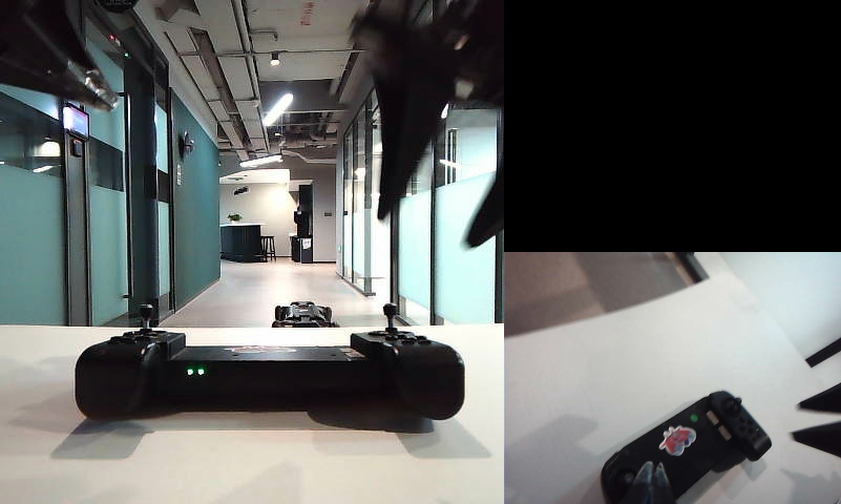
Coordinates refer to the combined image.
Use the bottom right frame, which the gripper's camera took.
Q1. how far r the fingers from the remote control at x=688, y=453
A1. 204 millimeters

